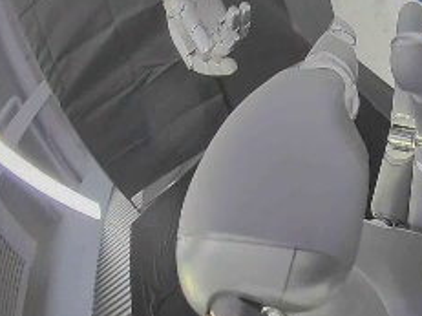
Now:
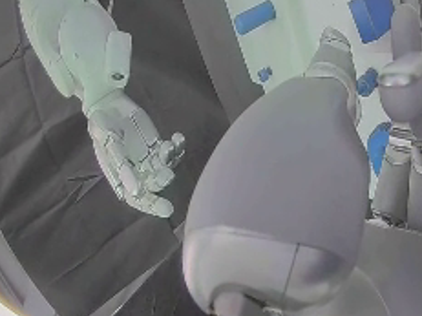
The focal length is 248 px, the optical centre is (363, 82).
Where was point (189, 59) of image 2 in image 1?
out of view
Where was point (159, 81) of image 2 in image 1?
out of view
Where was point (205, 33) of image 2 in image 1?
out of view
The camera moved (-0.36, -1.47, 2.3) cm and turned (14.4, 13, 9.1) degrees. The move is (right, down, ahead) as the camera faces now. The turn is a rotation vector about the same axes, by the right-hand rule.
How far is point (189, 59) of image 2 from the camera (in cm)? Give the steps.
Same point in image 1: out of view, so can't triangulate
Depth ≈ 98.2 cm
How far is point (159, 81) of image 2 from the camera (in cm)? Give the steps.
Same point in image 1: out of view, so can't triangulate
Depth ≈ 88.6 cm
